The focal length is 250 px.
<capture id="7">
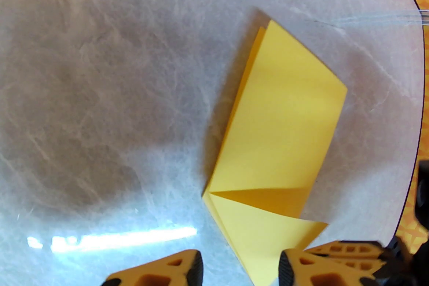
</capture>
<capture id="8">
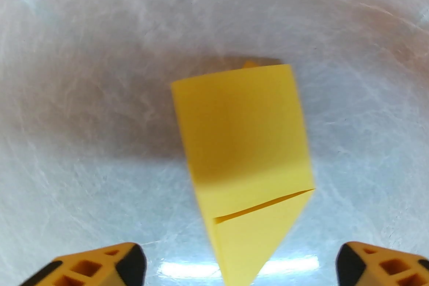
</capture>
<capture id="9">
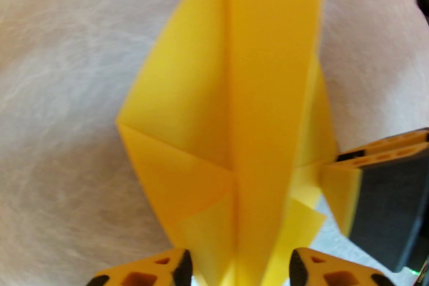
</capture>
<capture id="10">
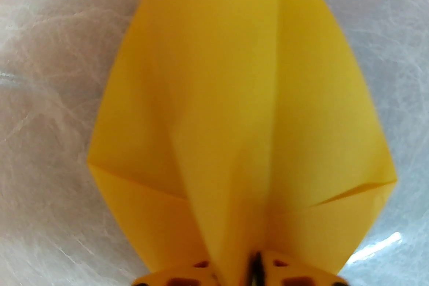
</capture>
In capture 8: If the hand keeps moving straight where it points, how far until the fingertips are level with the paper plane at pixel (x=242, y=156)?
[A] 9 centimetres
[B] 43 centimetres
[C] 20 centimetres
A
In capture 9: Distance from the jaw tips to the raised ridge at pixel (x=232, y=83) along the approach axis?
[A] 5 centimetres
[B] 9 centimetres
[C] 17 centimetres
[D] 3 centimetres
A
